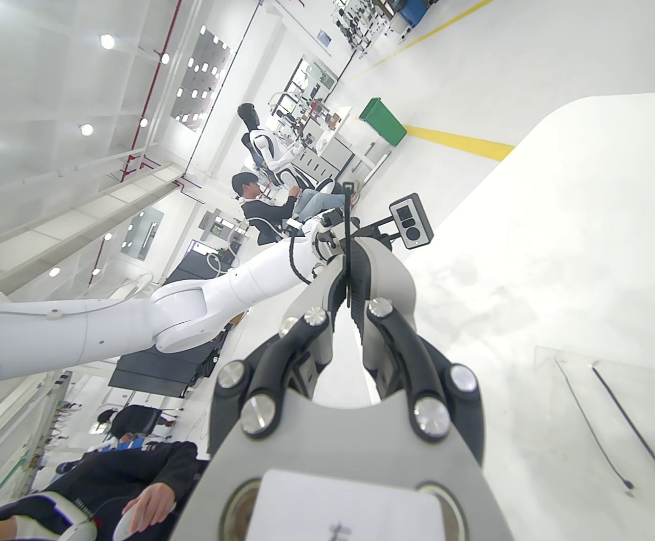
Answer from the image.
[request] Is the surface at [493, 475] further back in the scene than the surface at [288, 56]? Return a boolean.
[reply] False
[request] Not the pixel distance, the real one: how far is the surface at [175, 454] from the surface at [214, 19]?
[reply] 7.297 m.
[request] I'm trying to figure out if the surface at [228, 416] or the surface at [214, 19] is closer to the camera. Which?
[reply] The surface at [228, 416].
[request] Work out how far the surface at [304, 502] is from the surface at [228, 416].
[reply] 0.029 m.
